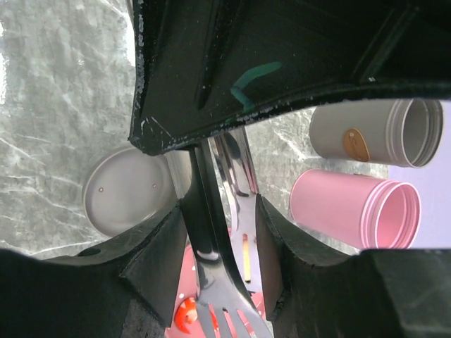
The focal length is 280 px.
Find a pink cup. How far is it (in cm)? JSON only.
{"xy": [365, 211], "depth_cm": 35.1}
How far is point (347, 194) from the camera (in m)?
0.384
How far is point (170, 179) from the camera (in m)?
0.358
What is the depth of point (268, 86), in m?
0.075
